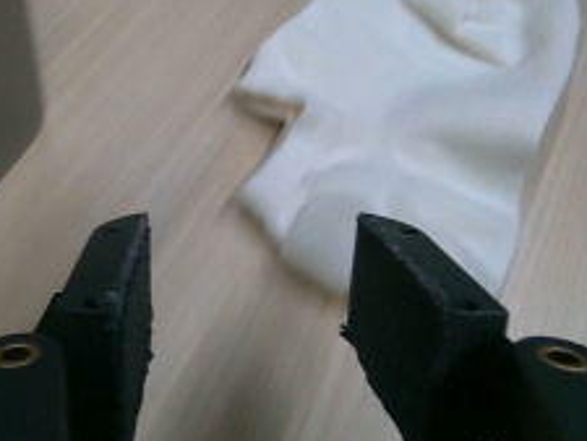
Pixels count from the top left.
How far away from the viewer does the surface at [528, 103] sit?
19.0 centimeters
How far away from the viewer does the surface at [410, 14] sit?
21.0 centimeters
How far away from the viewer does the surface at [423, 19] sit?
20.9 centimeters
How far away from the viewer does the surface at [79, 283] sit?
7.5 centimeters
